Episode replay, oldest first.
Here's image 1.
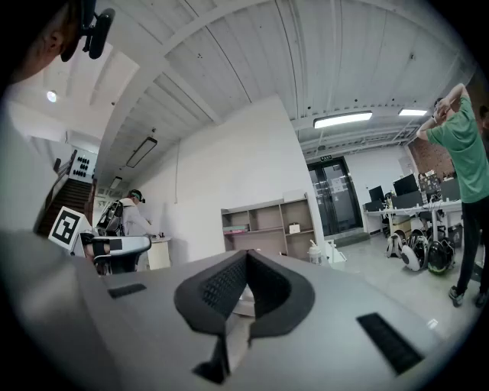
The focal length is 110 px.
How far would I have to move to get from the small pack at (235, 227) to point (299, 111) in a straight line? approximately 228 cm
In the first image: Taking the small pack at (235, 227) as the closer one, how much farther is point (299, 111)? approximately 71 cm
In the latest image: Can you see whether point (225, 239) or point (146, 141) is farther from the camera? point (146, 141)
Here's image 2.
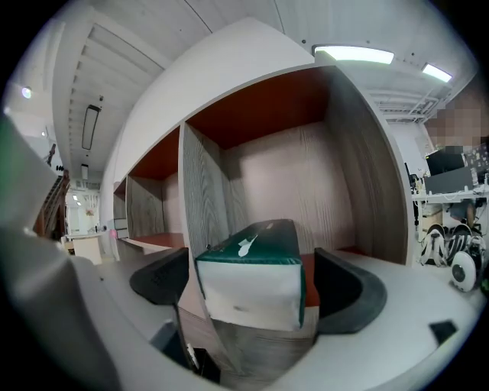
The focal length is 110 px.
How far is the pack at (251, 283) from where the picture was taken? approximately 7 cm
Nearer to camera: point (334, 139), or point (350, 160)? point (350, 160)
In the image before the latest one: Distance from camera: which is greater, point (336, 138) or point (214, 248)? point (336, 138)
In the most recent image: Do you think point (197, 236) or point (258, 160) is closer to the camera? point (197, 236)
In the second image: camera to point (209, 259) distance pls approximately 8 cm
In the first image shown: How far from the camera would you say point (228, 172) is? approximately 143 cm
